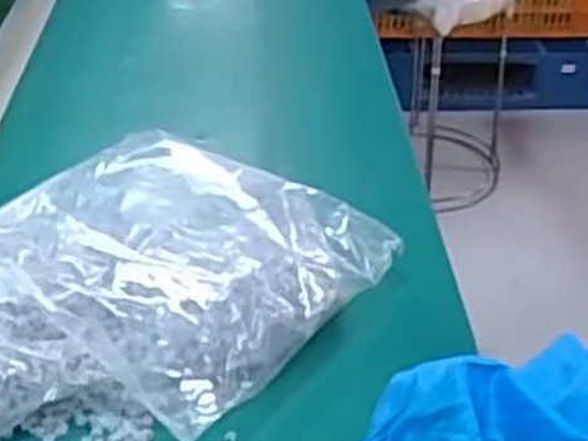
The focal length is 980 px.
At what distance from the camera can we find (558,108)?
2.48 metres

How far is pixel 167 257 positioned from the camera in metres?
0.53

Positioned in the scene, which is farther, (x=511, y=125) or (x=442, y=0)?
(x=511, y=125)

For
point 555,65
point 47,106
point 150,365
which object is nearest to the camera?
point 150,365

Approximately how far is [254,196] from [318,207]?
0.125 ft

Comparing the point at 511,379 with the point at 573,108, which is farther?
the point at 573,108

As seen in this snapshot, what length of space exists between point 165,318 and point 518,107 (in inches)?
82.50

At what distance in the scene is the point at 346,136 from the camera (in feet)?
2.71

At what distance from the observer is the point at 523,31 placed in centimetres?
248.6

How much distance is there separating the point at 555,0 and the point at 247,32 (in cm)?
171.3

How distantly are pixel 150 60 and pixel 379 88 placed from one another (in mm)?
211

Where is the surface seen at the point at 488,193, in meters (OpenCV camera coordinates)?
(0.423, -0.057, 2.125)

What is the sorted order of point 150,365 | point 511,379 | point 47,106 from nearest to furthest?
point 511,379 → point 150,365 → point 47,106

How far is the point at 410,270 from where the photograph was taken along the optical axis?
1.950ft

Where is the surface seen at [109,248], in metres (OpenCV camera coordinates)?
(-0.095, 0.014, 0.542)

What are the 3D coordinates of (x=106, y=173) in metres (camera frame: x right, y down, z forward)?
(-0.106, -0.028, 0.585)

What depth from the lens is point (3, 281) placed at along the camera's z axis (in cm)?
51.9

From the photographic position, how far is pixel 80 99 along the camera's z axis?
0.88 meters

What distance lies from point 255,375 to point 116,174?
0.15m

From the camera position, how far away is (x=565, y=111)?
2472 millimetres

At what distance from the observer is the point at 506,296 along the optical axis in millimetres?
1927

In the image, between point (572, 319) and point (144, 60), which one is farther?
point (572, 319)

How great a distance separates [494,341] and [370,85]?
108.2 centimetres
